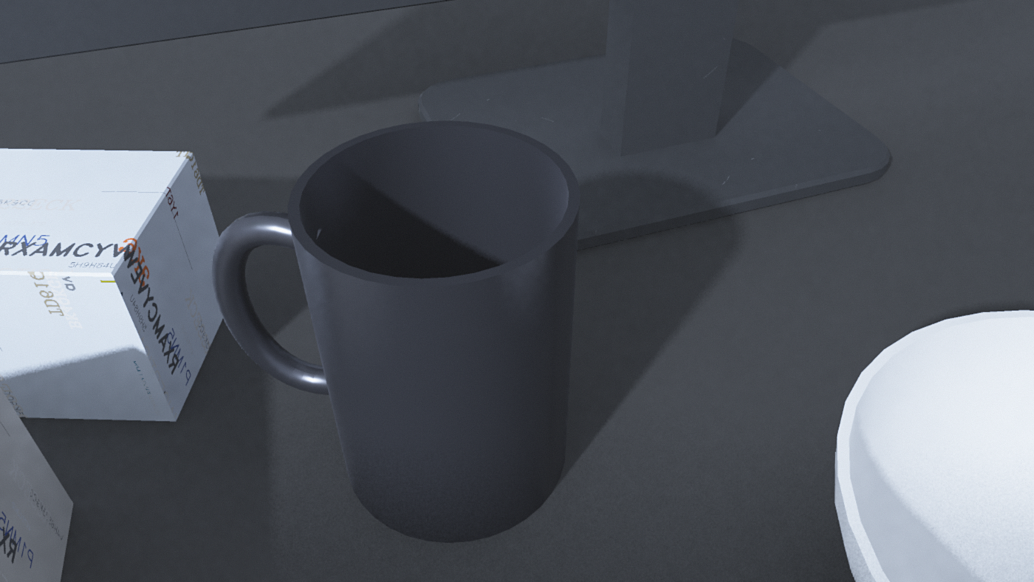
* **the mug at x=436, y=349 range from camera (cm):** 20.0
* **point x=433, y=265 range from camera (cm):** 27.7
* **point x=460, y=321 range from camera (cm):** 19.5
